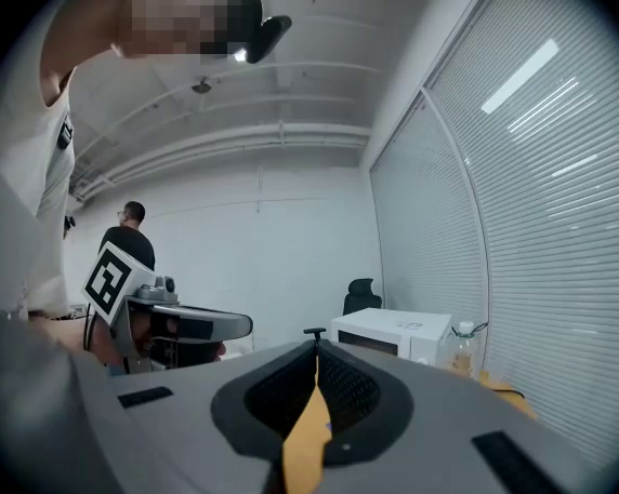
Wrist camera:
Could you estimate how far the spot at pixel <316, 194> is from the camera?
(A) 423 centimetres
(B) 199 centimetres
B
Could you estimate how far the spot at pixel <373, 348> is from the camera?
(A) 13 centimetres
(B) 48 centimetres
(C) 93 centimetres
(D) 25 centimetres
B
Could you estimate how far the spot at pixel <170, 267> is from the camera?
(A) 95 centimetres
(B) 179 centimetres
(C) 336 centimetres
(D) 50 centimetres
B
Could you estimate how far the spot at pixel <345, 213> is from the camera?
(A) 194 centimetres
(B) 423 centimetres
A
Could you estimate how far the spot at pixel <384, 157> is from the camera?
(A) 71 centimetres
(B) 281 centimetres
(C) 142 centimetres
C
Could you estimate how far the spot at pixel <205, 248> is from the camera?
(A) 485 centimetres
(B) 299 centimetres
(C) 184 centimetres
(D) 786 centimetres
C
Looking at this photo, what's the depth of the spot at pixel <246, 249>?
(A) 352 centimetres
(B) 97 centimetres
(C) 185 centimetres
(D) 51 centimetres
C
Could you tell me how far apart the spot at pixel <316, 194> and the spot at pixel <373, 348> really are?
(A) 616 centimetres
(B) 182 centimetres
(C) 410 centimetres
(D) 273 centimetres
B
